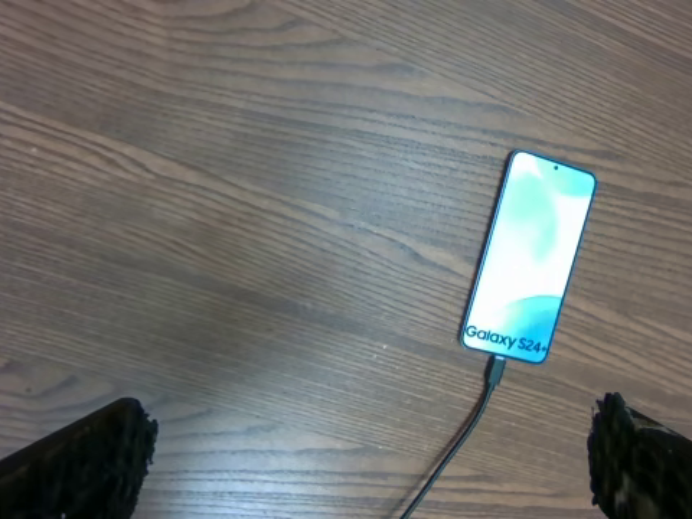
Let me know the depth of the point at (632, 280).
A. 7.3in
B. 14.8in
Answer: B
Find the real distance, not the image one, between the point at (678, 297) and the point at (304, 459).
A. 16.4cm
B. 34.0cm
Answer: B
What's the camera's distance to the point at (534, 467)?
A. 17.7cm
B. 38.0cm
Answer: B
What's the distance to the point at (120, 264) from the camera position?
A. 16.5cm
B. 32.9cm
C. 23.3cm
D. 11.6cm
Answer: B
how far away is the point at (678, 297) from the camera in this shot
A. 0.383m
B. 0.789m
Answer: A
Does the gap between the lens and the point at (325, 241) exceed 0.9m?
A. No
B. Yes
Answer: A
